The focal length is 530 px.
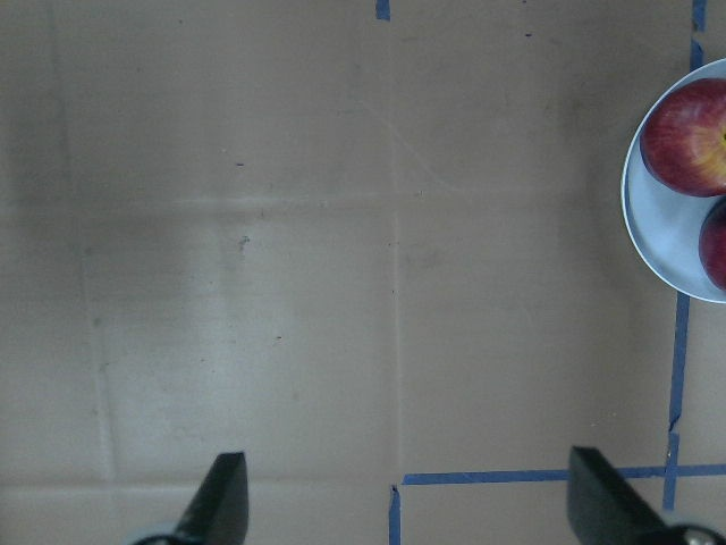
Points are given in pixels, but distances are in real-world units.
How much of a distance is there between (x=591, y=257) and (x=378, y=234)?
16.9 centimetres

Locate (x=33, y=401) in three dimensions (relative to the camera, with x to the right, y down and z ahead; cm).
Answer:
(-27.2, 10.4, 43.1)

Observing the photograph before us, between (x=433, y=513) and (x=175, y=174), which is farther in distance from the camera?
(x=433, y=513)

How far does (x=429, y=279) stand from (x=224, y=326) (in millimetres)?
169

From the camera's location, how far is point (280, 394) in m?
0.434

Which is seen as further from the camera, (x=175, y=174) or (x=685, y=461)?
(x=685, y=461)

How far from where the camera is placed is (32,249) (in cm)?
41.2

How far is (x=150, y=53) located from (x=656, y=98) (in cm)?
38.0

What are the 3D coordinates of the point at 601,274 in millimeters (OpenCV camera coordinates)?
(188, 0, 417)

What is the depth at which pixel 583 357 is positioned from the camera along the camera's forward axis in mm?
429

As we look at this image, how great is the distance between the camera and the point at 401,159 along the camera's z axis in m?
0.403

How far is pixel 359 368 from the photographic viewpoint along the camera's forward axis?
431 millimetres

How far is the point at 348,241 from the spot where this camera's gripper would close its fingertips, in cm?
26.7

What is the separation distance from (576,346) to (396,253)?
16.6cm

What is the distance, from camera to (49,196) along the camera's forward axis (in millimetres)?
406

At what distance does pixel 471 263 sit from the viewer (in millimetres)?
416

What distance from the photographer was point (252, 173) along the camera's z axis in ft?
1.327

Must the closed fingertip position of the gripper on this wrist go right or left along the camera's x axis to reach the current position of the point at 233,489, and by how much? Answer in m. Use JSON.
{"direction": "left", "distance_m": 0.045}

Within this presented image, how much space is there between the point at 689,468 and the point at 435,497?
0.715ft

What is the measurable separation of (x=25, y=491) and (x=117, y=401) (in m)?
0.116

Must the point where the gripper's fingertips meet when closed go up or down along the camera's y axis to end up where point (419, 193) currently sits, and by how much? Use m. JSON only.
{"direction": "up", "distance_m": 0.120}

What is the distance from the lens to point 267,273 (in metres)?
0.417

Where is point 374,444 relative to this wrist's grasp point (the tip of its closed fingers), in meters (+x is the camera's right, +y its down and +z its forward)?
(-0.003, 0.085, 0.281)

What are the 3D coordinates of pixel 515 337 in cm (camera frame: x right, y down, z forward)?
(12.2, 5.1, 42.6)

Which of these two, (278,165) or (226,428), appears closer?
(278,165)
